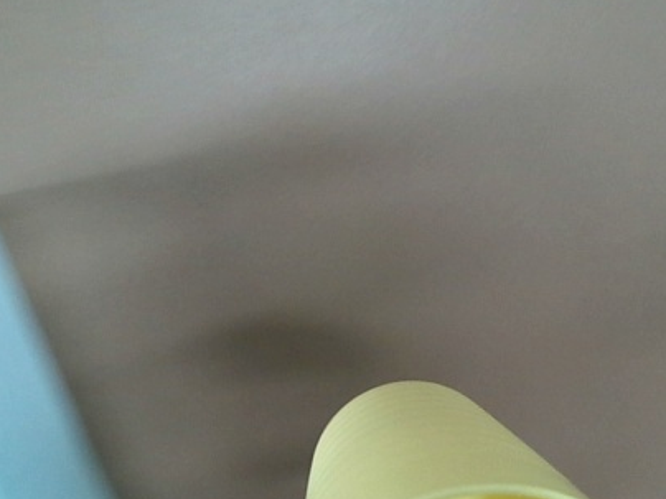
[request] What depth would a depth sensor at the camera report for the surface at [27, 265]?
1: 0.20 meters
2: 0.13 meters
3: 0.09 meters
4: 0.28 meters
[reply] 4: 0.28 meters
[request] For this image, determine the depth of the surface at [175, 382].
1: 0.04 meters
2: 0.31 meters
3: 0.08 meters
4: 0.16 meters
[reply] 2: 0.31 meters
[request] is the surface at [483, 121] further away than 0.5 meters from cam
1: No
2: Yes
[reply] 1: No
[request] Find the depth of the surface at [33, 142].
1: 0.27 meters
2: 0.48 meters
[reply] 1: 0.27 meters
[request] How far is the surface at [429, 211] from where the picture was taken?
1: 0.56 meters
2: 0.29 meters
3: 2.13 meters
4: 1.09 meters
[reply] 2: 0.29 meters
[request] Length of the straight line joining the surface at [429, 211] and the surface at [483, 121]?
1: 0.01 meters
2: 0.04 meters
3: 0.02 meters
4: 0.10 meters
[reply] 2: 0.04 meters
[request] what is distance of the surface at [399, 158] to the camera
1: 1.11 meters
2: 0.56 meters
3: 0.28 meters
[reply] 3: 0.28 meters
